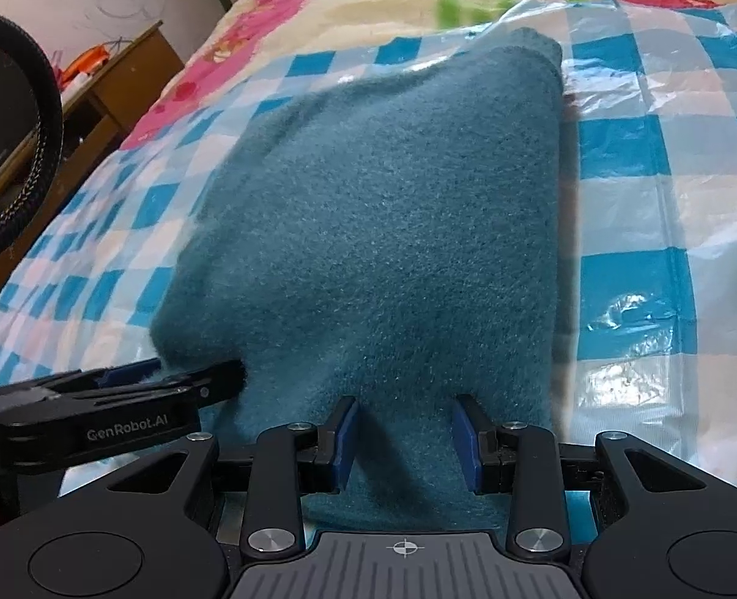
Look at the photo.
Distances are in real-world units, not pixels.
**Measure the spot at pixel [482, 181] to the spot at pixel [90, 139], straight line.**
134.3 centimeters

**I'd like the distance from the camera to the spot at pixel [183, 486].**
6.8 centimeters

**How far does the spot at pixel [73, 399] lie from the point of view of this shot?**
15.6 centimeters

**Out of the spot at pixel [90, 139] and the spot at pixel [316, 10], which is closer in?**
The spot at pixel [316, 10]

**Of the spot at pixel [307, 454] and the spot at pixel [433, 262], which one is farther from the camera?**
The spot at pixel [433, 262]

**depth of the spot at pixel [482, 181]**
18.3 centimeters

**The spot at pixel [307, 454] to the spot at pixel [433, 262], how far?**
8.8 centimeters

